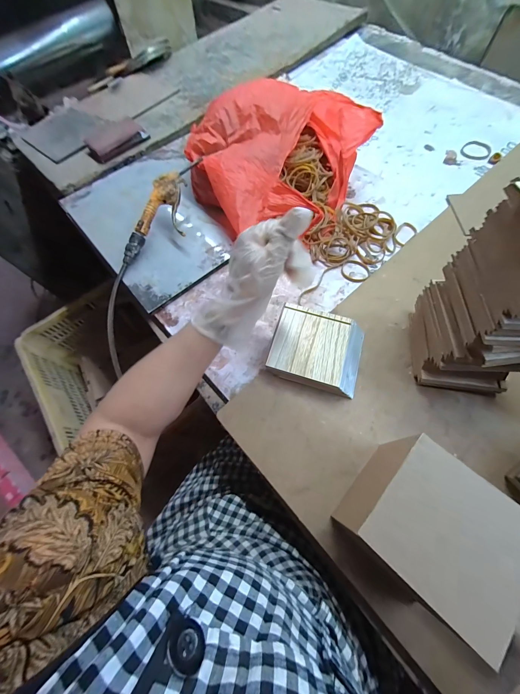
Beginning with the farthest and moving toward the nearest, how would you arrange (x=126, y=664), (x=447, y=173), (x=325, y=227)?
(x=447, y=173), (x=325, y=227), (x=126, y=664)

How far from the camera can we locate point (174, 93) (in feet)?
2.455

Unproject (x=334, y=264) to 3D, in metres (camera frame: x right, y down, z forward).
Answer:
(0.135, -0.150, 0.467)

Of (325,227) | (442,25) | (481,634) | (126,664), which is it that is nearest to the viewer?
(126,664)

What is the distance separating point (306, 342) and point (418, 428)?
189mm

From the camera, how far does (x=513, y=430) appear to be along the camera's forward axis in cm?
34.1

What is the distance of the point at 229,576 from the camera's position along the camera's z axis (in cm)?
20.7

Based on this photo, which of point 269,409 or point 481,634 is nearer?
point 481,634

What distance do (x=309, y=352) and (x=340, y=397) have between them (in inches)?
3.09

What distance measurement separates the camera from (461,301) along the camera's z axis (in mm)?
286

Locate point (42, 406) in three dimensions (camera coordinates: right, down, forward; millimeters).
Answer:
(-646, 176, 764)

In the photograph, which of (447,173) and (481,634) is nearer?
(481,634)

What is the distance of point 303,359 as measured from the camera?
0.363m

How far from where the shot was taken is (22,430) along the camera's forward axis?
112.5 centimetres

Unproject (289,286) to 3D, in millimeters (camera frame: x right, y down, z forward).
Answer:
(52, -107, 456)

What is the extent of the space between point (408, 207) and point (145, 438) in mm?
621

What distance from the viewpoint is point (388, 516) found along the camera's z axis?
0.216m

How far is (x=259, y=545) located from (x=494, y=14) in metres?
2.042

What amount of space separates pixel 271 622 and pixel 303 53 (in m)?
1.224

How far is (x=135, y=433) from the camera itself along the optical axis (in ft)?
0.956

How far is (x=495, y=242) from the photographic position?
0.247m

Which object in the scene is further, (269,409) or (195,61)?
(195,61)

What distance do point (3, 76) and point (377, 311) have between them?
3.986 ft
